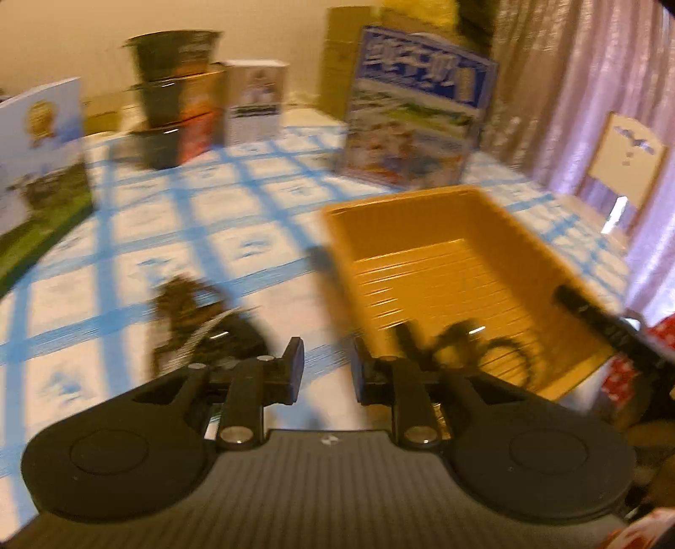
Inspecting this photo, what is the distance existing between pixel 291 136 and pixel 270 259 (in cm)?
47.6

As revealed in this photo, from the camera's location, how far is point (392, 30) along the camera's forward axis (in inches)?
15.03

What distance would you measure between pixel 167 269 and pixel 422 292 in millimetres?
271

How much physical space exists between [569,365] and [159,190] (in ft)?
1.882

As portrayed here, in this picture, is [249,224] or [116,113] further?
[116,113]

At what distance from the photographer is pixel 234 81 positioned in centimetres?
52.8

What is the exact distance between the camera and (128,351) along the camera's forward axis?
0.714 ft

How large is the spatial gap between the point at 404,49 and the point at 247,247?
386mm

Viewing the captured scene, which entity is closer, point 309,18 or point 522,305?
point 522,305

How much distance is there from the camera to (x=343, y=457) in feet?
0.175

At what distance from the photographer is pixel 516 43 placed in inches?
48.95

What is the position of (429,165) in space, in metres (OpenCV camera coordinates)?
(0.175, -0.177, 0.505)

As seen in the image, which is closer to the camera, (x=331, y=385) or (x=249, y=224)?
(x=331, y=385)

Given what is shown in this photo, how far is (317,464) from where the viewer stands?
52 millimetres

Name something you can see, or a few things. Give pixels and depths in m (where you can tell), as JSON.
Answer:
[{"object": "silver chain", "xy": [188, 343]}, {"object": "yellow plastic tray", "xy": [446, 236], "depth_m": 0.379}]

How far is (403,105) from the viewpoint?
454 millimetres

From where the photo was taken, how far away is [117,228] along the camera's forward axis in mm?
341

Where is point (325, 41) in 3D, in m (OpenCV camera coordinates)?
(-0.008, -0.763, 0.859)
